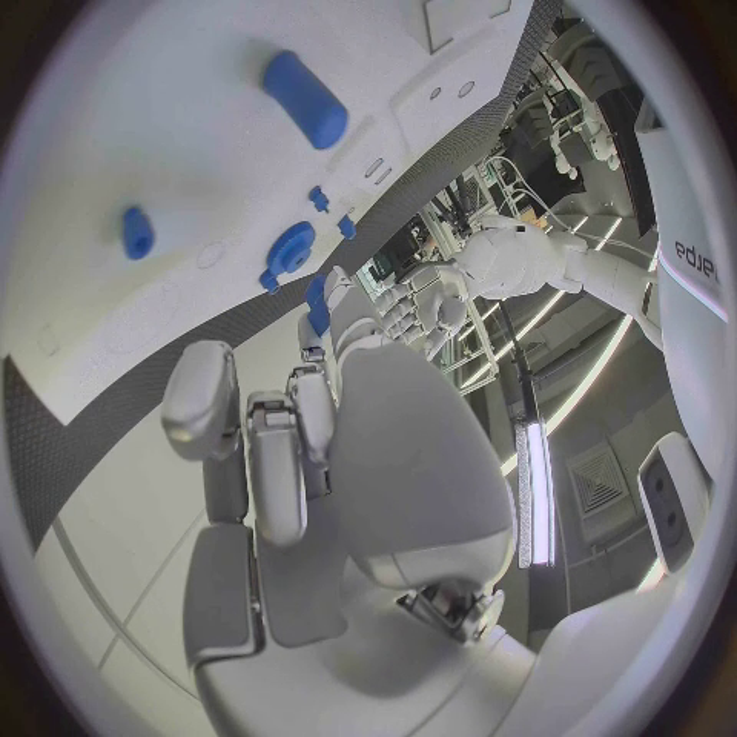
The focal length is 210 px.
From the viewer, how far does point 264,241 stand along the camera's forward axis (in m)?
0.168

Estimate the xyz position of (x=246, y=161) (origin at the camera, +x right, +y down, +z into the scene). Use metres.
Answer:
(-0.061, -0.089, 0.080)

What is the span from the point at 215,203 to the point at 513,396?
3413 millimetres

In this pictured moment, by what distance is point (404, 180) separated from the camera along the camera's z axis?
0.286 meters

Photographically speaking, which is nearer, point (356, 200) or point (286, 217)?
point (286, 217)

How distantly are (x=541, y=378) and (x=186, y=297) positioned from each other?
12.671 ft

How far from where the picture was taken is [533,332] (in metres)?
3.021

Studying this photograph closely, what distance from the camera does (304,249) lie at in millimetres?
208

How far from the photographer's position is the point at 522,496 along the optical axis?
19.63 inches

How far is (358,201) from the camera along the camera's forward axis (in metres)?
0.241

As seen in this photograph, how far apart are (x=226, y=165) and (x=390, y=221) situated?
0.480m

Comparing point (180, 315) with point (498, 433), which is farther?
point (498, 433)

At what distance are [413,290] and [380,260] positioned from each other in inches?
76.02

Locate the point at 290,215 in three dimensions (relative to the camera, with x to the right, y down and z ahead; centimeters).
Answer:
(-6.4, -11.2, 16.5)

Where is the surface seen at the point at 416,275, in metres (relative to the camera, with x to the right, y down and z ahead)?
(0.079, -0.105, 0.277)

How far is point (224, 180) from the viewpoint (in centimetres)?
8.0

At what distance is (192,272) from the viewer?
0.117m

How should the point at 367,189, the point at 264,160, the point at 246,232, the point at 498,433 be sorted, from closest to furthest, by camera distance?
1. the point at 264,160
2. the point at 246,232
3. the point at 367,189
4. the point at 498,433

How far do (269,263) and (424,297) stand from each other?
20.7cm

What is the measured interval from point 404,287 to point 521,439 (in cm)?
62.9

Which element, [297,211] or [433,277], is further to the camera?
[433,277]

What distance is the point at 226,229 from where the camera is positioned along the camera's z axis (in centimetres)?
11.4

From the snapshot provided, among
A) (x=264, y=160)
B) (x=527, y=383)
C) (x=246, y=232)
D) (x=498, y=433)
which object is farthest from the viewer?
(x=498, y=433)
